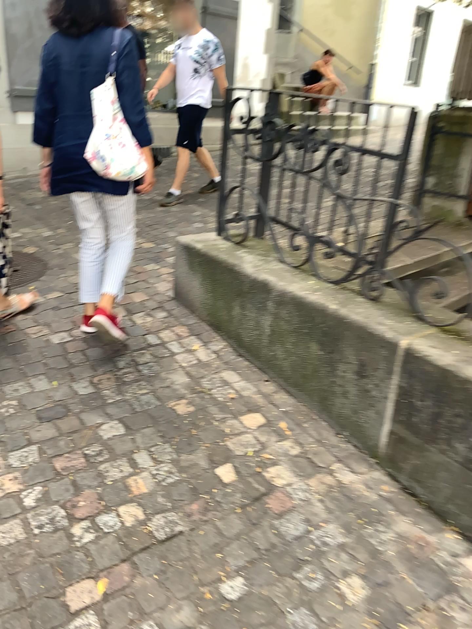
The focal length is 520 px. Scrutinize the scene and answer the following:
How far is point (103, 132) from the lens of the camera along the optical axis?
7.12ft

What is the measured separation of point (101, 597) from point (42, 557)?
229 millimetres

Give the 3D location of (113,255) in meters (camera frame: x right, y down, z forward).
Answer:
(-0.61, -0.26, 2.62)

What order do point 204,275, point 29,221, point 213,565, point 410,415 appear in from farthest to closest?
1. point 29,221
2. point 204,275
3. point 410,415
4. point 213,565

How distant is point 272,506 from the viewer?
6.01ft

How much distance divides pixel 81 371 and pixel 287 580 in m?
1.33

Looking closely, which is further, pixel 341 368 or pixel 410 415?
pixel 341 368

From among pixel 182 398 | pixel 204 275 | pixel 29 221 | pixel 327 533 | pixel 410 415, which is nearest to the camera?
pixel 327 533

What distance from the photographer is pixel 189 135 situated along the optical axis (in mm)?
4766

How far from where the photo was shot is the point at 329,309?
2137 mm

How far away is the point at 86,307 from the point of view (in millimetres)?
2574

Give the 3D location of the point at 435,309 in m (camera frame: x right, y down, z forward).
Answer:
(0.79, 0.01, 2.06)

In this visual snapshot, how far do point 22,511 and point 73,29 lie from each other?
6.16 ft

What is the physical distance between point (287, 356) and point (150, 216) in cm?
250

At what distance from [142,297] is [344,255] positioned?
1.23 m

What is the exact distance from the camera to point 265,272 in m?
2.51

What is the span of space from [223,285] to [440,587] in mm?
1652

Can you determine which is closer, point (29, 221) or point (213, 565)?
point (213, 565)

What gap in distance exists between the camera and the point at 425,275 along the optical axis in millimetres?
2139

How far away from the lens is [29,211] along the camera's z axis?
14.6 feet

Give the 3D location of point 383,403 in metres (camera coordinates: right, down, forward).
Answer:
(0.57, 0.37, 2.01)

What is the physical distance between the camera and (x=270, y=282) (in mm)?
2408

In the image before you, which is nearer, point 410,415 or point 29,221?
point 410,415
